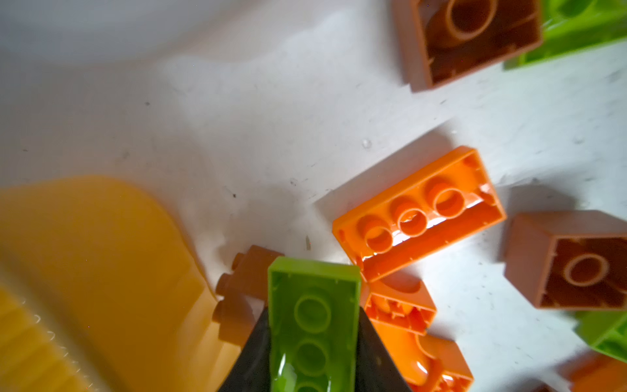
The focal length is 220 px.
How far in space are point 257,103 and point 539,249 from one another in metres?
0.127

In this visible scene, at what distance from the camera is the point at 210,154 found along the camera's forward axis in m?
0.110

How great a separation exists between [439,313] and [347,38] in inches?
5.40

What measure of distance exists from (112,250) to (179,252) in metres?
0.034

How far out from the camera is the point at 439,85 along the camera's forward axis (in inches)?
2.72

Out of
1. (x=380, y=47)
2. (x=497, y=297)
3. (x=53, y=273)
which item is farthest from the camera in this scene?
(x=497, y=297)

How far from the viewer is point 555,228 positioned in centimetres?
8.3

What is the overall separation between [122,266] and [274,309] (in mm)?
62

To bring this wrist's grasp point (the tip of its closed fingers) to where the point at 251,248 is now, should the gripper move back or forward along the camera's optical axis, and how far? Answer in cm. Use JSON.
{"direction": "forward", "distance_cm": 2.6}

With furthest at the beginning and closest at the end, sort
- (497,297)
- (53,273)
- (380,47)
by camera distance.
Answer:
(497,297), (380,47), (53,273)

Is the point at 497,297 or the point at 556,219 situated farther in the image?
the point at 497,297

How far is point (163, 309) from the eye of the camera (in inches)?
3.78

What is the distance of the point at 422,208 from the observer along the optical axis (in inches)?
3.78

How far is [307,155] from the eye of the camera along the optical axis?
104 millimetres

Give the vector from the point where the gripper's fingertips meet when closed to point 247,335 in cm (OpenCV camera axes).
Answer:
(-2.9, 1.1, 0.7)

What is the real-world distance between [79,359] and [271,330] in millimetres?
55

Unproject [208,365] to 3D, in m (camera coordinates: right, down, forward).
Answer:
(-0.053, 0.084, 0.113)

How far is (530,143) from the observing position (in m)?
0.092

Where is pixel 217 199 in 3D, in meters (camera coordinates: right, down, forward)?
(-0.050, 0.004, 0.117)

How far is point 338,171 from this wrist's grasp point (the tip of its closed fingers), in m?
0.062

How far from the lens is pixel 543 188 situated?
96 millimetres

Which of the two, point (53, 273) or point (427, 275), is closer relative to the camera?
point (53, 273)

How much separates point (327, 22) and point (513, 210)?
112 millimetres

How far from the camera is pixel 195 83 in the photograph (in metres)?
0.100

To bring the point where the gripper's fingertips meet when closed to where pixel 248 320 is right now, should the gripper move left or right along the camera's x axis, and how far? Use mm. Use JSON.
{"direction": "left", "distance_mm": 28}

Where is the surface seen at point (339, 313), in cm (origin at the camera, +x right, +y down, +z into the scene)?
(0.9, 3.9, 7.5)

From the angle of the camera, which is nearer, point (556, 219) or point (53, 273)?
point (53, 273)
